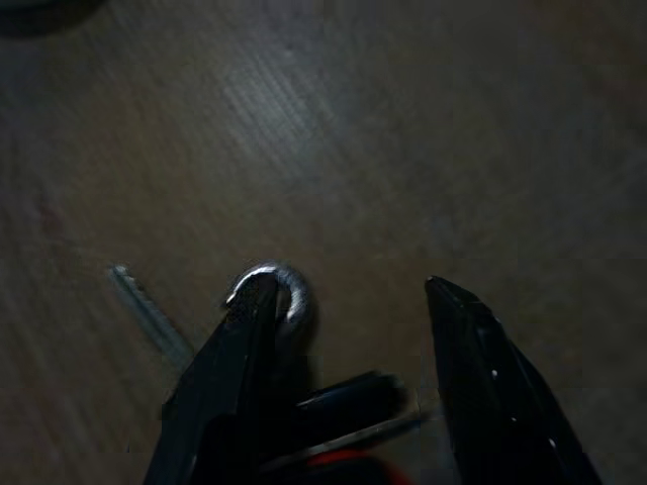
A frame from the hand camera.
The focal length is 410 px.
Q1. What is the distance between the camera and the spot at pixel (622, 420) (inches)?
A1. 4.5 inches

Q2. If I'm looking through this camera, how far away is the spot at pixel (598, 413) (inches)?
A2. 4.5 inches

Q3. At what distance from the camera does the spot at pixel (539, 227) appear (inches)?
A3. 4.9 inches

Q4. Would the spot at pixel (197, 122) be more than 10 inches from the camera in this shot?
A4. no

Q5. Based on this photo, what's the distance between the spot at pixel (541, 110) and the spot at pixel (197, 122) (inches)?
A5. 4.5 inches

Q6. Find out if the spot at pixel (541, 110) is farther than 9.4 inches from the camera
A6. no

